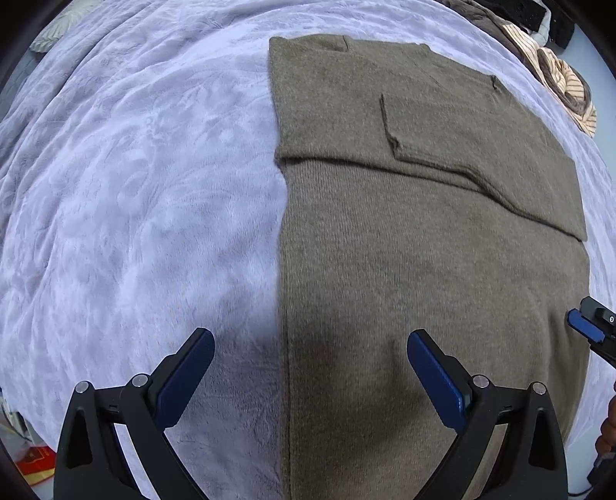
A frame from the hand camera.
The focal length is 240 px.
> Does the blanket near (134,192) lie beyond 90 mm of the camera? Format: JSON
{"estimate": true}
